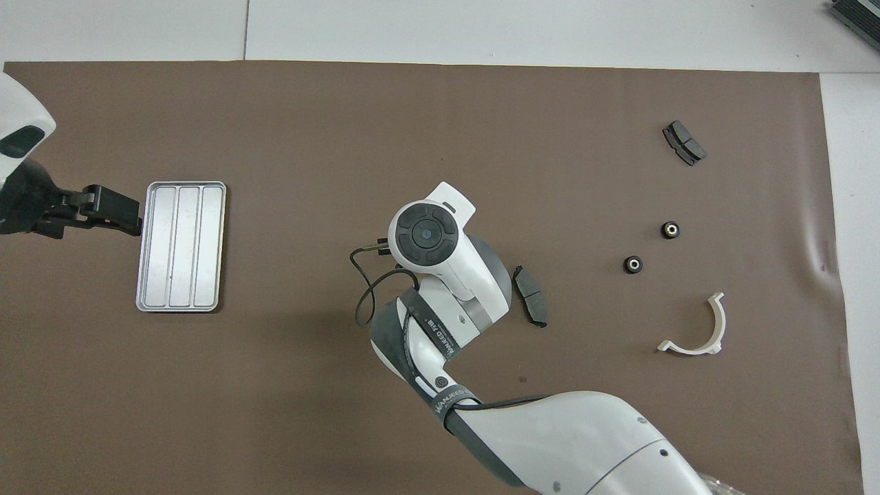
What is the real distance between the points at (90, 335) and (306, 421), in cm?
42.4
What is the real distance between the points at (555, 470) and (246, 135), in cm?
79.3
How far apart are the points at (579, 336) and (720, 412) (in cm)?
28.5
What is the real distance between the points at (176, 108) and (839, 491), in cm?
140.0
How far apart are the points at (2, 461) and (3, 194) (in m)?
0.706
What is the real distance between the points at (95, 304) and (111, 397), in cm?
17.1
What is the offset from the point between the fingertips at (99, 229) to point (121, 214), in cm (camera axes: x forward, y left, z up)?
-6.9, -7.2, 1.2
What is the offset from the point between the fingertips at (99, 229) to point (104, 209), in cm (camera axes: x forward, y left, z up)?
-9.0, -7.0, 1.6
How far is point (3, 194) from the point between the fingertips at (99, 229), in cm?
16.3
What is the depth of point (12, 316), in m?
0.854
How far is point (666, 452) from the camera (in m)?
0.389
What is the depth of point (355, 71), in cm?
92.7
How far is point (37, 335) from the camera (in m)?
0.851
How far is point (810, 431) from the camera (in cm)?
84.7
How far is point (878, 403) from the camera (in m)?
0.850
